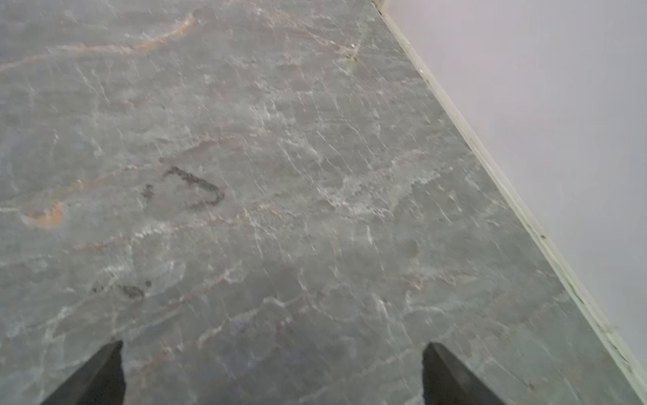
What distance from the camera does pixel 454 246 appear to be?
240mm

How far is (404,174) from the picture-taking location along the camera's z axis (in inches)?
10.33

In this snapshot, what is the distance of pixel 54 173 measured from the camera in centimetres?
18.1

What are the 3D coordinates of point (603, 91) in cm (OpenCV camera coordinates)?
(18.2, -7.1, 25.4)

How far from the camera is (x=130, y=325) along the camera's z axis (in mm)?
157

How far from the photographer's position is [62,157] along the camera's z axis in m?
0.188

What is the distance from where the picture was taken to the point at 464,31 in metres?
0.343

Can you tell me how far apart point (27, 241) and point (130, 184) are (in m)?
0.058

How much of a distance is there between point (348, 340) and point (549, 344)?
0.118m

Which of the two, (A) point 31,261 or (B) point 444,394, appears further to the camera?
(A) point 31,261

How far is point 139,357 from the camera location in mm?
152

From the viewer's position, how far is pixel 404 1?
404mm

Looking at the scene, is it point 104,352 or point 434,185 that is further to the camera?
point 434,185

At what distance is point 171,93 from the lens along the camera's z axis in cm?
23.9

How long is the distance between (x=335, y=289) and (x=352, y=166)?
3.48 inches

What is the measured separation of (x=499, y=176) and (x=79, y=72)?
33.7 cm

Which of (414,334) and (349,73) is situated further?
(349,73)

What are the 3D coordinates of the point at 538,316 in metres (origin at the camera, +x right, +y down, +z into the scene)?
(0.123, 0.061, 0.231)

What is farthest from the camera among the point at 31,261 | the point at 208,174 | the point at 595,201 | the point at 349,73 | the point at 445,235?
the point at 349,73

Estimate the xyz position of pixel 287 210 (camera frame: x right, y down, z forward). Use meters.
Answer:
(-0.024, 0.004, 0.216)

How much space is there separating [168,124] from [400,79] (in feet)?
0.710

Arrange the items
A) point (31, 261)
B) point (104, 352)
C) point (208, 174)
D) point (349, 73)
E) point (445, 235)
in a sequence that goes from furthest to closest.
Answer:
1. point (349, 73)
2. point (445, 235)
3. point (208, 174)
4. point (31, 261)
5. point (104, 352)

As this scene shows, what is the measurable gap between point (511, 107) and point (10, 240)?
363 millimetres
